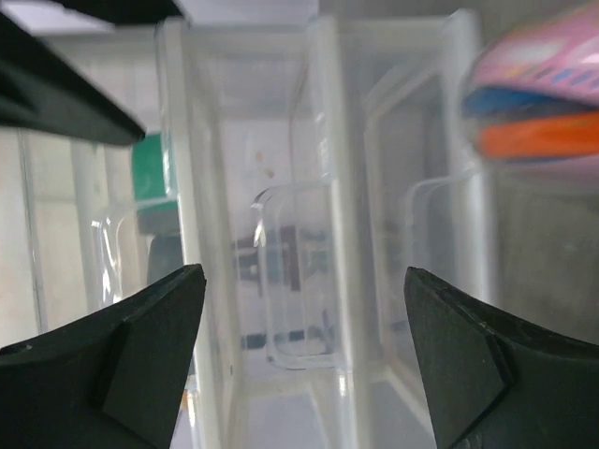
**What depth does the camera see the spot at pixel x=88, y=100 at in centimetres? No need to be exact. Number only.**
14

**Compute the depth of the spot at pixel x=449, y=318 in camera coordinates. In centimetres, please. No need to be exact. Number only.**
10

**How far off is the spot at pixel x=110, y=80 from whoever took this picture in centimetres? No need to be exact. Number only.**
18

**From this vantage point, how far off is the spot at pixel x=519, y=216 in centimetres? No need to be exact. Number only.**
17

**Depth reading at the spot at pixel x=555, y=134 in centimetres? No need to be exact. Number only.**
9

